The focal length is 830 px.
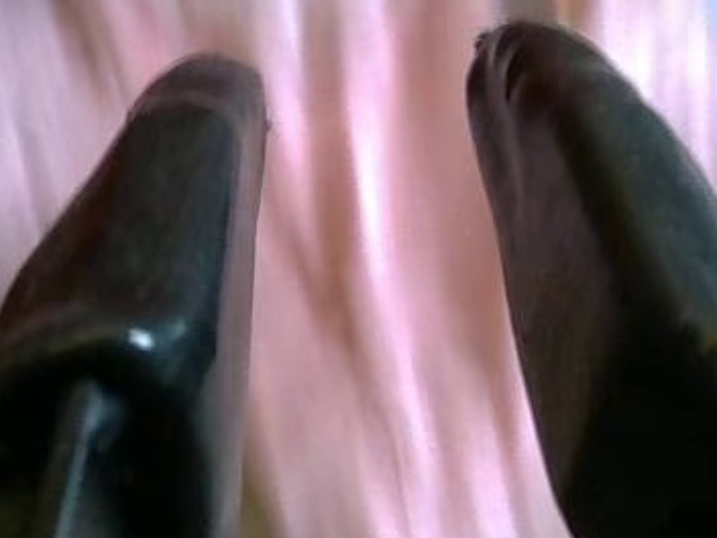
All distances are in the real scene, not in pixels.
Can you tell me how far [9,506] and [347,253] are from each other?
0.831 ft

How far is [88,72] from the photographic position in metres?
0.340

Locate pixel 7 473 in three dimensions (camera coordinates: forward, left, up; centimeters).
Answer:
(7.4, 3.1, -1.8)

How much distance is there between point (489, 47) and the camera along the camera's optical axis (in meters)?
0.095

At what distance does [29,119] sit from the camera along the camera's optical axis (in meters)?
0.330

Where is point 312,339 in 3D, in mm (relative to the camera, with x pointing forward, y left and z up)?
(319, 19, -26)

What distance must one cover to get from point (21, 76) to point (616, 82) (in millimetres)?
313

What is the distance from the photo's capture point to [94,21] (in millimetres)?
346

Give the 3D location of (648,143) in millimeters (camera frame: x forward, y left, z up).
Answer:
(69, -24, 11)

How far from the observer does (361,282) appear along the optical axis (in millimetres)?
320

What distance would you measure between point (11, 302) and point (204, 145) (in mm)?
23

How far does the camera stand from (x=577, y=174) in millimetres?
69

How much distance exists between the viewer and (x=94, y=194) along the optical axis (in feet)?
0.226

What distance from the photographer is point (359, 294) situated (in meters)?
0.319

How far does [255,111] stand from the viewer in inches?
3.32
